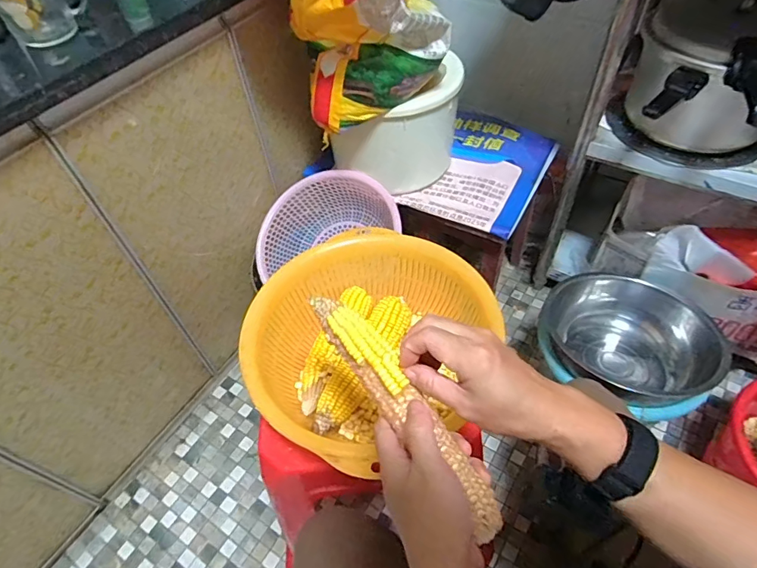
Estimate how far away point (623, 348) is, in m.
0.83
